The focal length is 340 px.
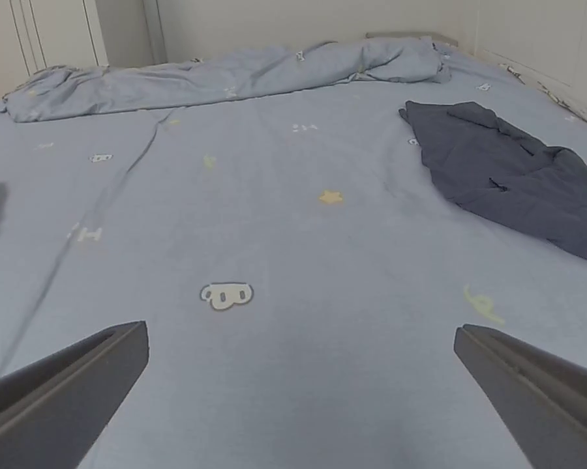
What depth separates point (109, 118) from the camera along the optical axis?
76.8 cm

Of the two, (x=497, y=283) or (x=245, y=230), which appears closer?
(x=497, y=283)

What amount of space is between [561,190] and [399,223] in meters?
0.225

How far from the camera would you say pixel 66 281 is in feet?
1.134

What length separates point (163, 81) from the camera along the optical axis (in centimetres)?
84.3

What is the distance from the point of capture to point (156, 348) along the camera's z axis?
28.4cm

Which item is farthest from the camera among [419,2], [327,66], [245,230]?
[419,2]

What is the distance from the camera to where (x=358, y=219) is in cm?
41.0

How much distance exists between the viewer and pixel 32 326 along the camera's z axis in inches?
11.63

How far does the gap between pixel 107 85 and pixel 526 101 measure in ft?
3.875

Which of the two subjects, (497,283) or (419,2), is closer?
(497,283)

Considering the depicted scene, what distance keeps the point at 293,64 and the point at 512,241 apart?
2.389 feet

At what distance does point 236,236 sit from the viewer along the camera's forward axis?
399 mm

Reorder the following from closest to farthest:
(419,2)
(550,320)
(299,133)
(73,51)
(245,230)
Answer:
(550,320) → (245,230) → (299,133) → (73,51) → (419,2)

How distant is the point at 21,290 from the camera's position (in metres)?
0.331

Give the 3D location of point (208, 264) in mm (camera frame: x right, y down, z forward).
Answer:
(-91, 34, 363)

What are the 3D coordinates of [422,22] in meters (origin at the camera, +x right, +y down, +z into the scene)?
(0.731, -1.148, 1.560)

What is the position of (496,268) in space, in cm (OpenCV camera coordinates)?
(21.2, 4.2, 32.7)

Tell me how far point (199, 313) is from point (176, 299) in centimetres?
3.1

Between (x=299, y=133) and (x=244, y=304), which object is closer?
(x=244, y=304)

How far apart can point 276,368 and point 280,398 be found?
2.6 centimetres

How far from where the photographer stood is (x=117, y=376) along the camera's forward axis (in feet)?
0.272

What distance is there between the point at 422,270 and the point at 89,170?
1.848ft
